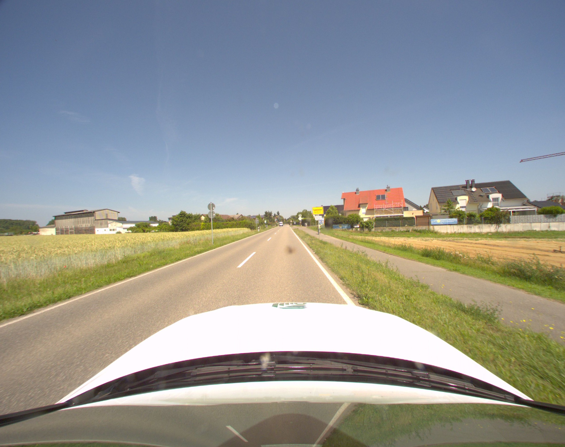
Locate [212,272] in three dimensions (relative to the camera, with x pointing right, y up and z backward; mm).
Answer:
(-2451, -1647, -7009)

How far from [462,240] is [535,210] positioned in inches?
1232

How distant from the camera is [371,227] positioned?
4367 centimetres

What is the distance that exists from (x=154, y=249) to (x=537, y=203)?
63.9 meters

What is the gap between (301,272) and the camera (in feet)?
21.9

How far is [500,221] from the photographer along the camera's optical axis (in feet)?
117

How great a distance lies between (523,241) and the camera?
892 inches

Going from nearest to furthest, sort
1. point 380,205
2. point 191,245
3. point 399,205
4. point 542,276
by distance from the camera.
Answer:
point 542,276, point 191,245, point 399,205, point 380,205

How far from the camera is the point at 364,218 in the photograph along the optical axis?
175ft

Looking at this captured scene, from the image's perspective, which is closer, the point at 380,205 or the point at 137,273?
the point at 137,273

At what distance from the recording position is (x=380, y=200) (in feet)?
175

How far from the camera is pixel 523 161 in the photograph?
76.4 meters

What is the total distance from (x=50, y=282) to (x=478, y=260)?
15.0 m

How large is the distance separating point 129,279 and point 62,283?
63.0 inches

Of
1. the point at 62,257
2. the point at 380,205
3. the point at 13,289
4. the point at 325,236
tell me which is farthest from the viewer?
the point at 380,205

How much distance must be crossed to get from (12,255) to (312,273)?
11097mm

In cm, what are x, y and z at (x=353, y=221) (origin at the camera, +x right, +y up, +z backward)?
(1423, 10, -4474)

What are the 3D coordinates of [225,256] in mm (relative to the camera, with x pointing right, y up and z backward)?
(-3055, -1691, -10500)

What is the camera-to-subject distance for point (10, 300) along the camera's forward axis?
15.9ft

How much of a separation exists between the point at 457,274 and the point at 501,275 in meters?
1.20

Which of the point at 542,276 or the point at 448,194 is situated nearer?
the point at 542,276

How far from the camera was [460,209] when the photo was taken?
46.9 meters
